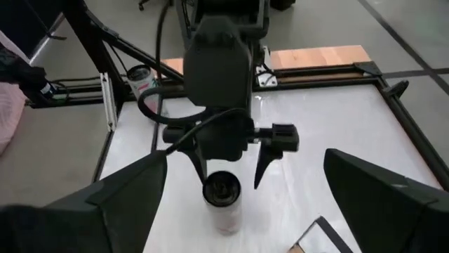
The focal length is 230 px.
Prompt: I'd like the distance from the camera to the can at column 222, row 188. Use a full sentence.
Response: The depth of the can at column 222, row 188 is 12.8 inches.

Prompt: what correction lines the end effector up with the can at column 222, row 188? horizontal and vertical
Use a full sentence.
Response: To aim the arm at the can at column 222, row 188, jog it 0.5 inches to the left and 5.5 inches down.

